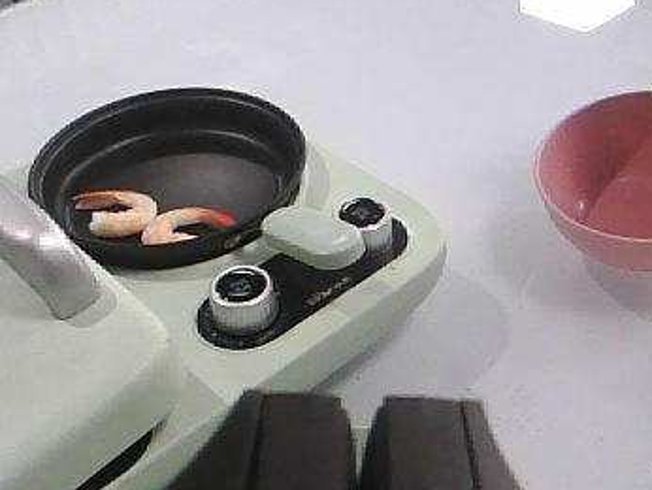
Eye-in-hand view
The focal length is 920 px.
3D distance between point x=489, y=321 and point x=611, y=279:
87 mm.
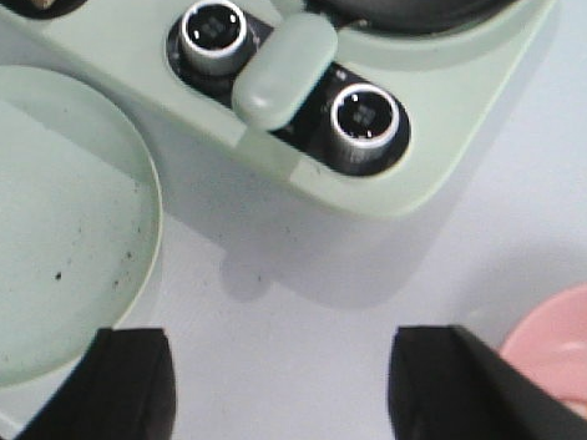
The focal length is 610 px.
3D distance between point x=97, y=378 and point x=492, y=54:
284 mm.
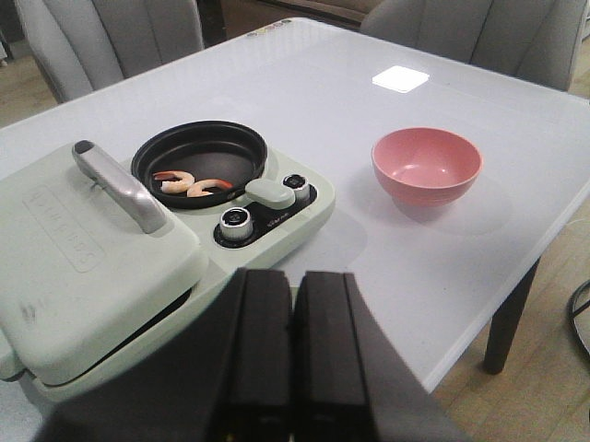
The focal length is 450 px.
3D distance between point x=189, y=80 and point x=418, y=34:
635 mm.
